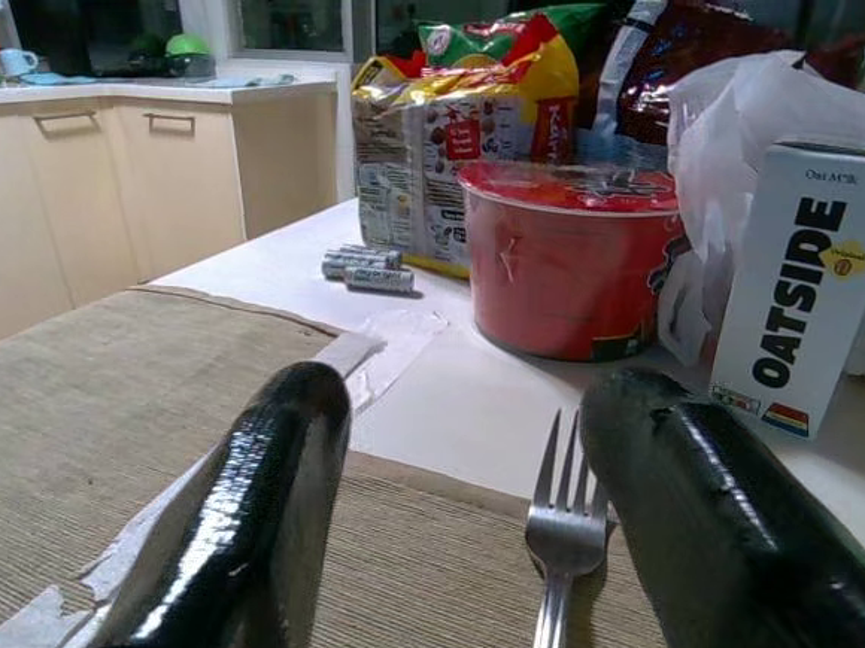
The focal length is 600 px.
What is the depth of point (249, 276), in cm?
41.4
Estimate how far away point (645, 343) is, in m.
0.314
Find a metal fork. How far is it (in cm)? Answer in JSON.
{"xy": [565, 537], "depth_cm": 19.7}
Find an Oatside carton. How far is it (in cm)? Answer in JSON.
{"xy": [825, 212], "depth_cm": 21.2}
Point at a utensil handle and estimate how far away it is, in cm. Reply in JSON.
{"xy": [552, 614], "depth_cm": 17.1}
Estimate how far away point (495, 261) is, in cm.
30.8
